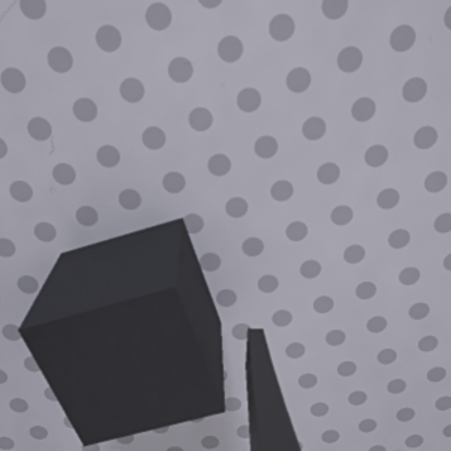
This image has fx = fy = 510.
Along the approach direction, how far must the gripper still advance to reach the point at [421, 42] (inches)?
About 1.3 in

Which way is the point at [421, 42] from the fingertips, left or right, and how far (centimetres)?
Right by 8.1 cm

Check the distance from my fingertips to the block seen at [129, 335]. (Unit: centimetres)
About 1.4 cm

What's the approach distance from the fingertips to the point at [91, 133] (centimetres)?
About 3.0 cm

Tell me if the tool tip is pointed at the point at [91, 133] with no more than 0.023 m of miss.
Nope

